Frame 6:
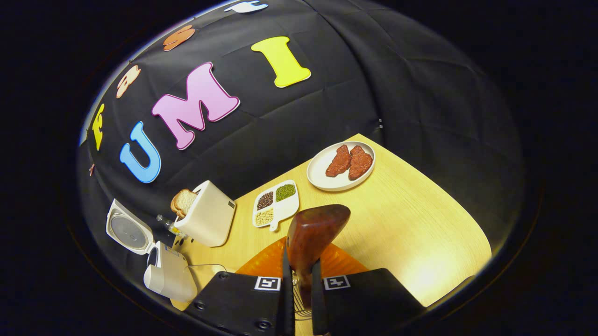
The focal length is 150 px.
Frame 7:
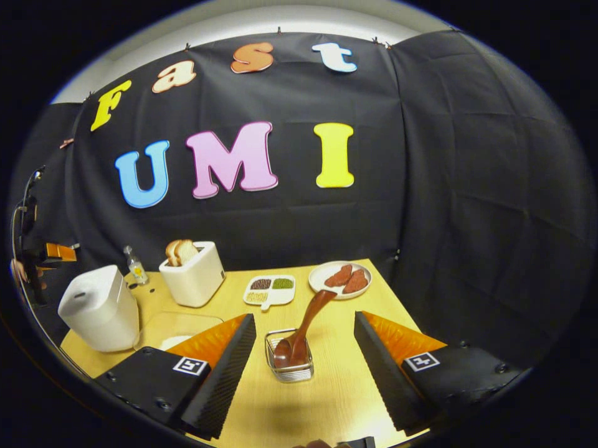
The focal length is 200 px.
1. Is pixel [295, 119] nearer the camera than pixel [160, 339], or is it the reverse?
Pixel [160, 339].
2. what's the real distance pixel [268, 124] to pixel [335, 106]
Approximately 31.3 centimeters.
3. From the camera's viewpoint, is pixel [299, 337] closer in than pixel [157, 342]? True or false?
True.
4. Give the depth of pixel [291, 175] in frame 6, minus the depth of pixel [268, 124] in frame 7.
-17.5 centimeters.
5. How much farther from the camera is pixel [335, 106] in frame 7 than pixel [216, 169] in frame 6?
13.4 centimeters.
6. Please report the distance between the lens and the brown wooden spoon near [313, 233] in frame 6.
Approximately 7.2 centimeters.
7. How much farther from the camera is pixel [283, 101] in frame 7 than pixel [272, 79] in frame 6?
19.4 centimeters.
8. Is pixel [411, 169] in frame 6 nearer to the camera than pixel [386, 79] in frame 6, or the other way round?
Pixel [411, 169] in frame 6.
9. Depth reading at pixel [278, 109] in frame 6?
Approximately 55.4 centimeters.
